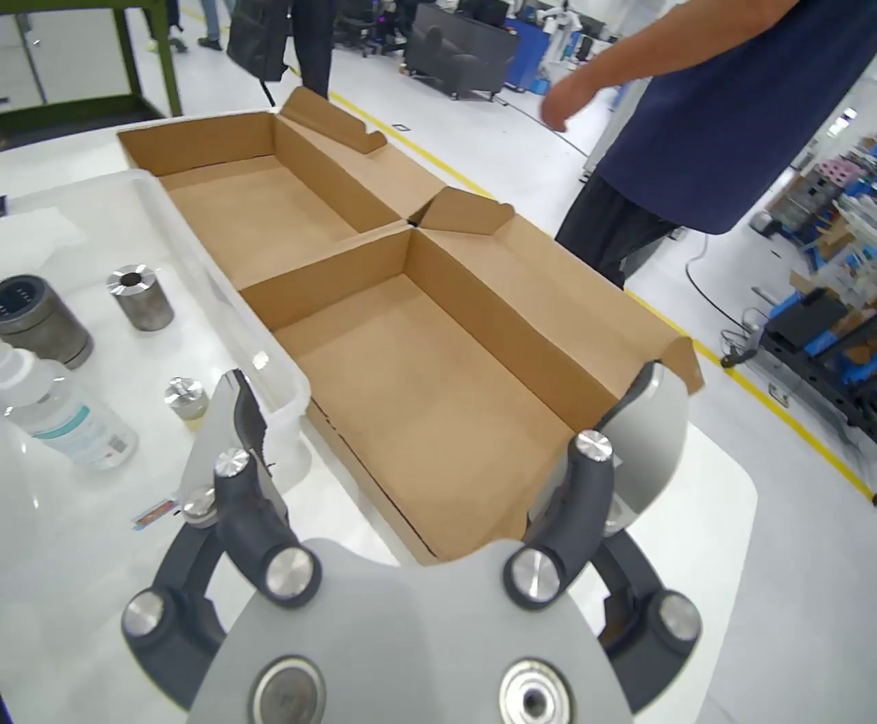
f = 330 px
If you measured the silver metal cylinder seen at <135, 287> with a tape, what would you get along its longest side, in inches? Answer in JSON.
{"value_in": 2.5}

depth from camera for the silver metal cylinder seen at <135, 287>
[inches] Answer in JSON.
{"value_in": 10.9}

